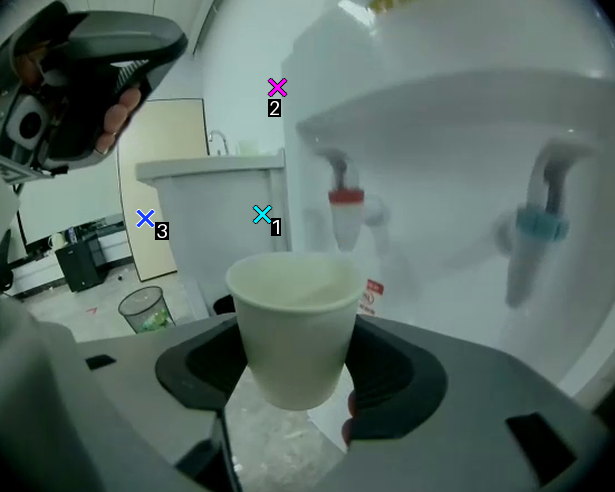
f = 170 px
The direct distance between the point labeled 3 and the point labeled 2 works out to 1522 millimeters.
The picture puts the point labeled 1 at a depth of 672 millimeters.
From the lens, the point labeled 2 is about 512 millimeters away.
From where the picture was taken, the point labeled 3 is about 1119 millimeters away.
